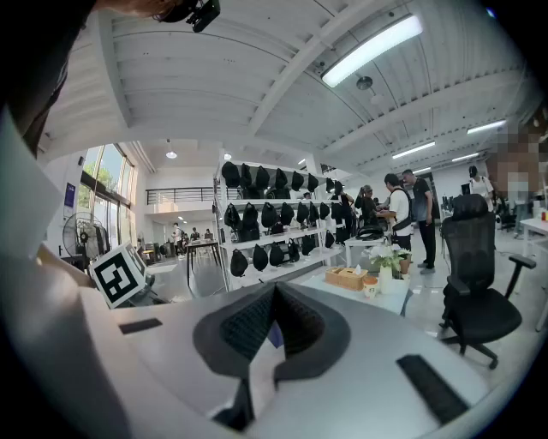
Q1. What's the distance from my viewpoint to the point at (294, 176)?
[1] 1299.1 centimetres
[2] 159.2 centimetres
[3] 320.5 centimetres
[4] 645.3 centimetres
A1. [2]

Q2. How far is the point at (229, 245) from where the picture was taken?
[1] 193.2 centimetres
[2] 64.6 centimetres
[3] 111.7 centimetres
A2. [3]

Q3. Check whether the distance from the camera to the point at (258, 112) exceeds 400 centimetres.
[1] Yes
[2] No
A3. [2]

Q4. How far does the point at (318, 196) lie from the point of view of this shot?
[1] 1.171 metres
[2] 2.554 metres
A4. [2]

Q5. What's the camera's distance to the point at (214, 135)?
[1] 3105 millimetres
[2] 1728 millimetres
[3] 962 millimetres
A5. [2]

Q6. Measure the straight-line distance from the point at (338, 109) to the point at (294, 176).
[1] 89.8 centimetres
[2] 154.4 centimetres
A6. [2]

